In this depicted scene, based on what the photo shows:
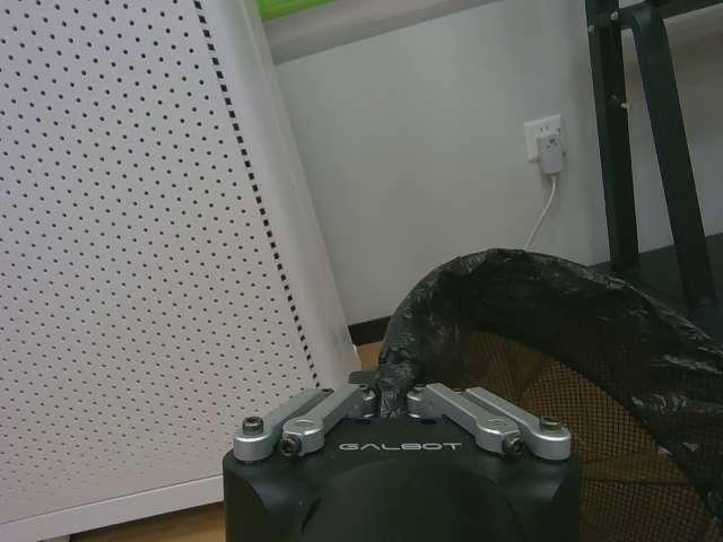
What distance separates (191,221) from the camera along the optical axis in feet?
1.713

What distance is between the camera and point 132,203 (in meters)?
0.515

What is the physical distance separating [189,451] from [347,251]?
597mm

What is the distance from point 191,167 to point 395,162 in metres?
0.599

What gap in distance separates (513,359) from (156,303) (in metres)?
0.439

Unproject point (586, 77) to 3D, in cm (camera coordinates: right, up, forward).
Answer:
(49.2, 44.1, 96.4)

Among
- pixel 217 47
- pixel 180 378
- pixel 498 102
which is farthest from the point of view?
pixel 498 102

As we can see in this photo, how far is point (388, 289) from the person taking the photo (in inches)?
43.68

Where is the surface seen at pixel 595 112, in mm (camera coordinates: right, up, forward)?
(470, 335, 886)

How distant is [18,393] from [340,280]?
671mm

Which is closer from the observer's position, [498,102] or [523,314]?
[523,314]

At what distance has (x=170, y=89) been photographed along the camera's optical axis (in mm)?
482

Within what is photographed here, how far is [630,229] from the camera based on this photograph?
36.39 inches

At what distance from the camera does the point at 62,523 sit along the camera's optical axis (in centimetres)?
64.1

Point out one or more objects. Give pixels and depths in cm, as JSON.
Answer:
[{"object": "trash bin", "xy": [588, 339], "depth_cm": 28.0}]

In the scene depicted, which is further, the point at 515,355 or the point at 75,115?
the point at 75,115

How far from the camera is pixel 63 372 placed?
574mm

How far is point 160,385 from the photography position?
0.582 meters
